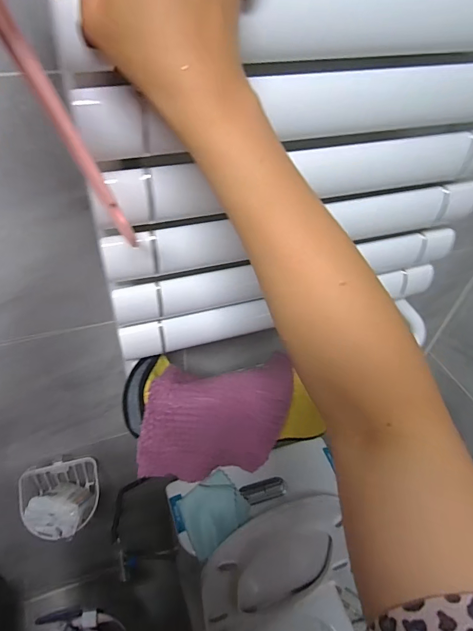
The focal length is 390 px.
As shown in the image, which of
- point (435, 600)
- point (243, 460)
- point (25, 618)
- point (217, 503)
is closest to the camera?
point (435, 600)

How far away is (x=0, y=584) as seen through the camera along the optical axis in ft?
3.434

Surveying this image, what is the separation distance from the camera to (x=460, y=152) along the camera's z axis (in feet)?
1.383

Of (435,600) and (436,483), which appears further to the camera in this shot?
(436,483)

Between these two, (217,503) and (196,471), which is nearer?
(196,471)

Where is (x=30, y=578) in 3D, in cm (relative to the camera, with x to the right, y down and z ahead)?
(-59.5, 75.9, 106.8)

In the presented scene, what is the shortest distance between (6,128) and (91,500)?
2.035 ft

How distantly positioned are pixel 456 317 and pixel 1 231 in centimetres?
87.2

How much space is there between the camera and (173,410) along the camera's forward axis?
43.2 centimetres

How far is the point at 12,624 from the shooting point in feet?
3.326

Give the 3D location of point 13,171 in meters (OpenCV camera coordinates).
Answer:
(-0.225, -0.144, 0.379)

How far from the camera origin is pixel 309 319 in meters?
0.236

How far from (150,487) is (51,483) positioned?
589mm

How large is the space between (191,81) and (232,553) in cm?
75.0

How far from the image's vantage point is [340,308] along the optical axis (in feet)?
0.752

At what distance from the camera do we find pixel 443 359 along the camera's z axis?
36.06 inches

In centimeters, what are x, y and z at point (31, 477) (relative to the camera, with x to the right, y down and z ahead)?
(-38.5, 30.3, 69.7)

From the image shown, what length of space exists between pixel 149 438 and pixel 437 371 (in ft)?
2.481

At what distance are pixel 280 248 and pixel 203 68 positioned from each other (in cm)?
10.0

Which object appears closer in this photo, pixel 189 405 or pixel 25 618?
pixel 189 405

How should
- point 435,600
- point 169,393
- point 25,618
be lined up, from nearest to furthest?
point 435,600 → point 169,393 → point 25,618

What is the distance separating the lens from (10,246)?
419 mm

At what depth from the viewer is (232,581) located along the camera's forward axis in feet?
2.376
